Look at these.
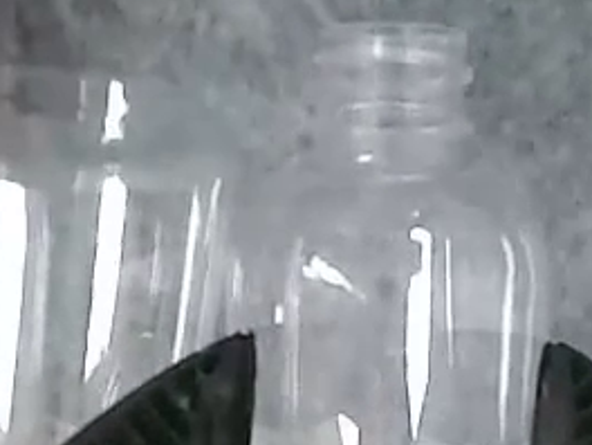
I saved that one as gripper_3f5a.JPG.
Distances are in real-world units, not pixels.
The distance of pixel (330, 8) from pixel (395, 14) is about 0.9 cm.
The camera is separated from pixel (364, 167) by 13.6 cm.
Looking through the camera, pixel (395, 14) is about 13.7 cm away.
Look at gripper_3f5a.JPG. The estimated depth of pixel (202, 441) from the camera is 11.4 cm.
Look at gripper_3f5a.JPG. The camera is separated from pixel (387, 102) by 13.9 cm.
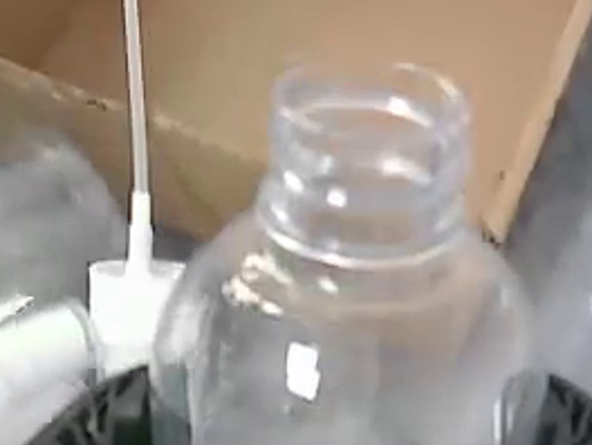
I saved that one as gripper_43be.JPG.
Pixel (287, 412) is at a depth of 11.7 cm.
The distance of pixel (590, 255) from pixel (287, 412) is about 18.3 cm.
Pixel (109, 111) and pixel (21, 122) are 3.4 cm apart.
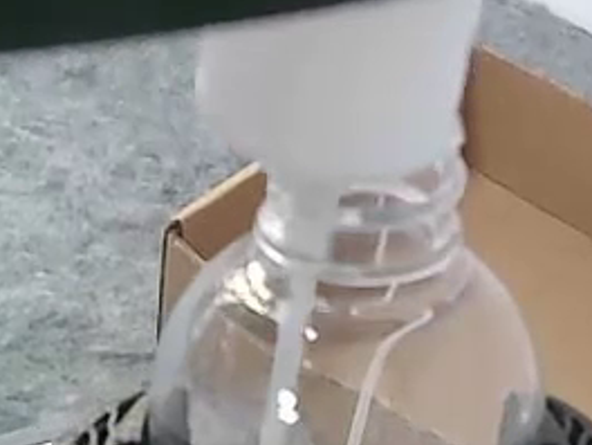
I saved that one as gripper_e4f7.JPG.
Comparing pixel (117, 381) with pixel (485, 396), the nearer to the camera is pixel (485, 396).
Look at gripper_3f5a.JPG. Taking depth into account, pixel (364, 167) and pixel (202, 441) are 4.3 cm apart.
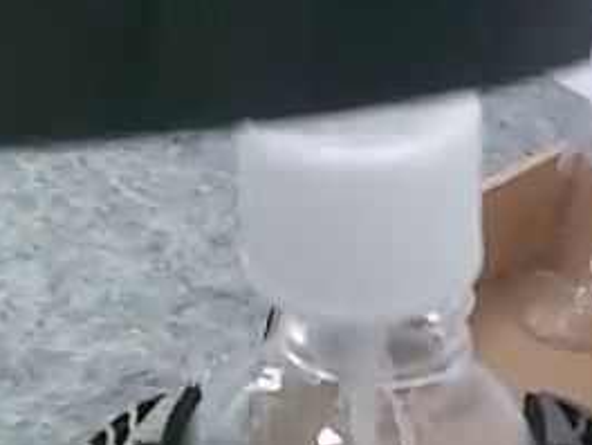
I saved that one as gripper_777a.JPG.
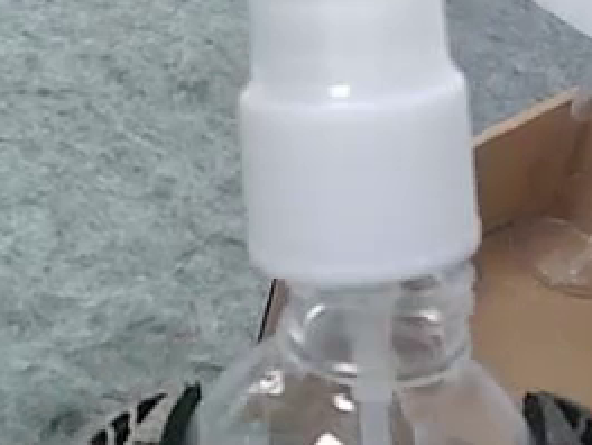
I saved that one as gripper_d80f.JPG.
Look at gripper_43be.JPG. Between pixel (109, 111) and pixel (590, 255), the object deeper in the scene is pixel (590, 255).
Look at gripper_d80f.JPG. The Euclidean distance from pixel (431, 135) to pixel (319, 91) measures 1.1 cm.
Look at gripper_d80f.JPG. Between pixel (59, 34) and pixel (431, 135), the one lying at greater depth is pixel (59, 34).
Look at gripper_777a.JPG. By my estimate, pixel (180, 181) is 37.8 cm from the camera.
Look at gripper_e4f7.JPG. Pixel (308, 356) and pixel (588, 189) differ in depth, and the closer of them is pixel (308, 356).
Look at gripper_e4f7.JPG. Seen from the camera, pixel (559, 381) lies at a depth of 30.9 cm.
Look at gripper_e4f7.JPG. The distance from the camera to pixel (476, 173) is 38.1 cm.
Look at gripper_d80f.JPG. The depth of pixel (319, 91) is 9.2 cm.
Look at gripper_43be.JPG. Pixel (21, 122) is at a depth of 26.3 cm.
